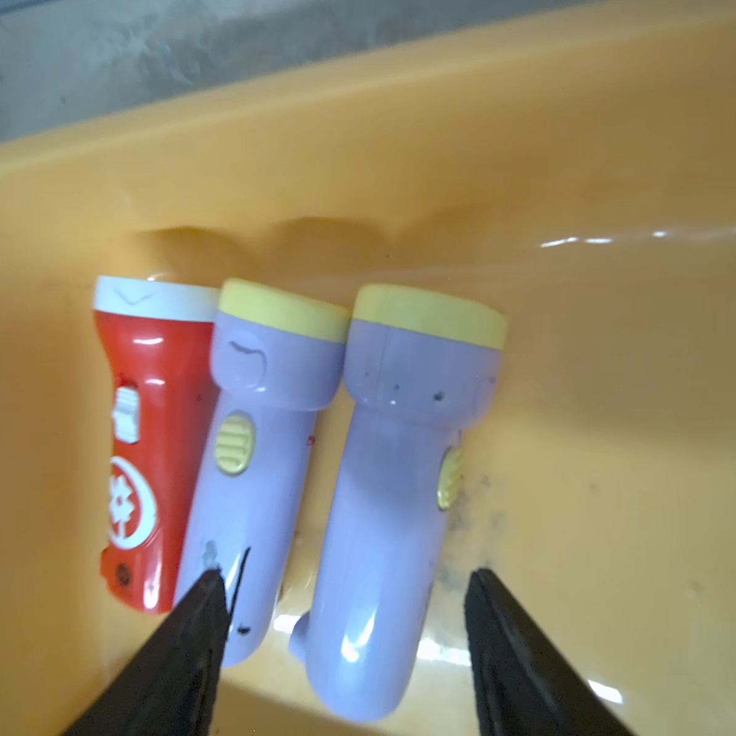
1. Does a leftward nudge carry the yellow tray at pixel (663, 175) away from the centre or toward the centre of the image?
Toward the centre
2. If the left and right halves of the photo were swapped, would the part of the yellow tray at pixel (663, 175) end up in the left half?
Yes
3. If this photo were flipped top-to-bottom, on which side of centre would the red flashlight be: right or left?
Left
